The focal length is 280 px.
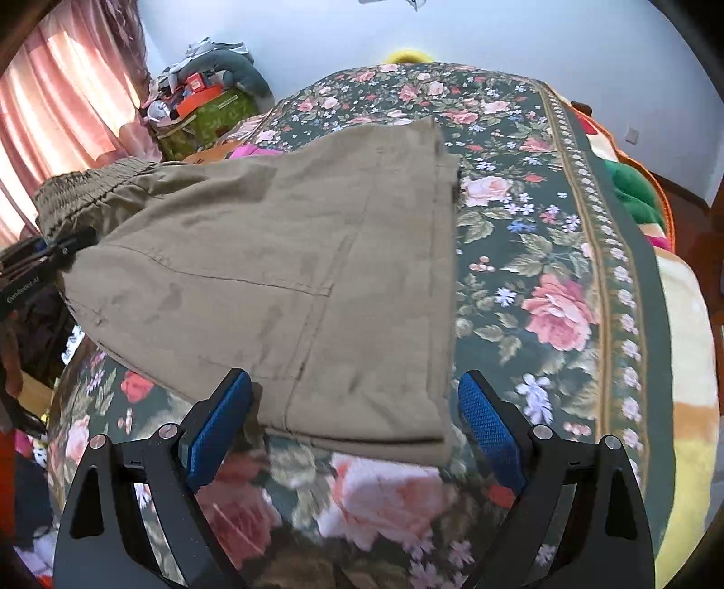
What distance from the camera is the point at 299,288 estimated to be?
0.17 meters

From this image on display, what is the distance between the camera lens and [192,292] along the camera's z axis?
0.523 feet

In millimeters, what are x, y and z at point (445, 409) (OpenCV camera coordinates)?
(44, 52, 122)

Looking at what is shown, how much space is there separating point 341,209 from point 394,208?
4.3 centimetres

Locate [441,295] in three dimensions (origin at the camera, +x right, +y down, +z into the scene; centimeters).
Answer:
(5.4, -0.4, 16.8)

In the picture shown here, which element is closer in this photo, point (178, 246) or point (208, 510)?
point (208, 510)

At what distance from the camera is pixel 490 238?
207 millimetres

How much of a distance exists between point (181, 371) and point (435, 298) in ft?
0.49

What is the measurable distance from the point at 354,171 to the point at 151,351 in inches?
8.97

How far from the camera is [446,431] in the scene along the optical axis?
11.2 cm

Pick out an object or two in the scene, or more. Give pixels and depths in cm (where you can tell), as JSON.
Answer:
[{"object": "folded pants", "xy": [281, 272], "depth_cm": 17.4}, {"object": "waistband", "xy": [77, 190]}]

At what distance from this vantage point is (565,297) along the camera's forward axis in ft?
0.47

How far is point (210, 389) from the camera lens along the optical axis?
11.5 cm

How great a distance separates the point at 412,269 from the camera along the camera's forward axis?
0.589 ft

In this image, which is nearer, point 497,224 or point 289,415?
point 289,415

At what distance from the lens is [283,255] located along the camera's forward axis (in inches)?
7.25

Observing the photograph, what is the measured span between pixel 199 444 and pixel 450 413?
10.8 cm

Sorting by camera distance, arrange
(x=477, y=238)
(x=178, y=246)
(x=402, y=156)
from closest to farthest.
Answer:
(x=178, y=246) < (x=477, y=238) < (x=402, y=156)
